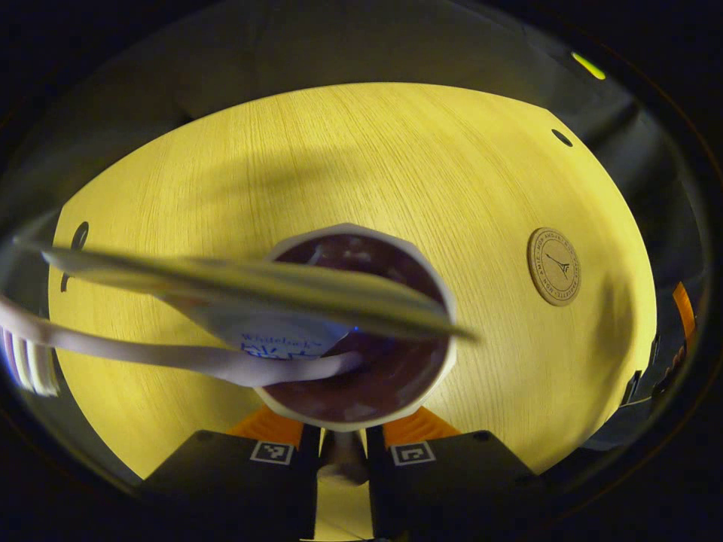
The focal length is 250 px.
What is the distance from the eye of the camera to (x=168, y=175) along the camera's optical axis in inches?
7.60

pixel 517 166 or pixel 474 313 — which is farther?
pixel 517 166

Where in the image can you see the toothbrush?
(166, 354)

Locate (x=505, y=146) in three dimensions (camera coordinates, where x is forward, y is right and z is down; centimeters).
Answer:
(24.6, 20.2, -19.5)

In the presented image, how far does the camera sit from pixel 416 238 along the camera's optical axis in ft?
0.650

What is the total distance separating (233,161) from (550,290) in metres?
0.366

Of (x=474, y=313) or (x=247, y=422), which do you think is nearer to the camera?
(x=247, y=422)

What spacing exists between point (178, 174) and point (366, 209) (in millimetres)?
219

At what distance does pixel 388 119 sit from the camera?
23.4 cm

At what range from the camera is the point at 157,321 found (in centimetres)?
16.0

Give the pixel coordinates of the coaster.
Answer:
[553,266]

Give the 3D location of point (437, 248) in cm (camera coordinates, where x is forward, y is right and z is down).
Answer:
(19.8, 6.5, -2.2)

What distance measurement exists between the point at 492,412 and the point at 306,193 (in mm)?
292

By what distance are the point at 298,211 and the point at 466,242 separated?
151mm

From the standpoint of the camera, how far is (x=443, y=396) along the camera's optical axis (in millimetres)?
170

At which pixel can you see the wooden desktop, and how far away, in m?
(346,165), 0.211 m

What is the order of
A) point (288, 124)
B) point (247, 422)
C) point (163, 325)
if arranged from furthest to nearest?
point (288, 124)
point (163, 325)
point (247, 422)

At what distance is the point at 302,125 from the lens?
21.9cm

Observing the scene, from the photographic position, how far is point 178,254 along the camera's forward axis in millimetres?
176

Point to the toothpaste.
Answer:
[256,290]

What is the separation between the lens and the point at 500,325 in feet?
0.615

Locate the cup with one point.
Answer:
[358,332]
